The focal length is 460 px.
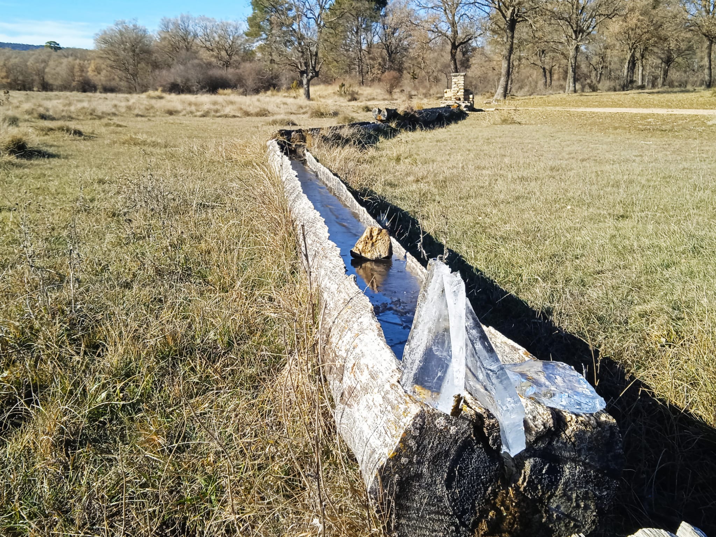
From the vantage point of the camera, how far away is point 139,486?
1.94 meters

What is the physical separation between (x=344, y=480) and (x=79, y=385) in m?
1.59

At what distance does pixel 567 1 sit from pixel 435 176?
1087 inches

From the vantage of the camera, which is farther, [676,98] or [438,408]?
[676,98]

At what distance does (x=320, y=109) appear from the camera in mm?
19547

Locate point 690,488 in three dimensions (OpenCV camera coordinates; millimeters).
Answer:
(1483, 981, 2057)

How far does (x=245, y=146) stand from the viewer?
973 cm

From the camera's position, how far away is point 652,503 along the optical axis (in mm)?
1993

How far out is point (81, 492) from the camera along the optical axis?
1863mm

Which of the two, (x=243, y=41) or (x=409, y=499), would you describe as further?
(x=243, y=41)

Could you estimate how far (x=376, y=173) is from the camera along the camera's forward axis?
26.8 feet

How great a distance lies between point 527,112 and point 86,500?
2044cm

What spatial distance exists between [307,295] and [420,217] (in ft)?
9.91

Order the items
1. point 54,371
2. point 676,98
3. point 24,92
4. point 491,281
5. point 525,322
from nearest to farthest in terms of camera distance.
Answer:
point 54,371, point 525,322, point 491,281, point 676,98, point 24,92

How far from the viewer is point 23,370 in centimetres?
249

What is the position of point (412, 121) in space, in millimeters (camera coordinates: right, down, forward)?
(1886, -5100, 16000)

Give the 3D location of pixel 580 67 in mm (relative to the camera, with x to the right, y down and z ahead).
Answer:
(24085, -21667, 49844)

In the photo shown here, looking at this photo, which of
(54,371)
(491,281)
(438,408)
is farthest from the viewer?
(491,281)

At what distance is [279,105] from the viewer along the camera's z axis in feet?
76.5

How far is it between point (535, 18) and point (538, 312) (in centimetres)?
2894

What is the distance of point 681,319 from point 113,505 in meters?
3.38

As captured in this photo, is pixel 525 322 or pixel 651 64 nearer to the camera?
pixel 525 322

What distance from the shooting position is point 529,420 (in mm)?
1547
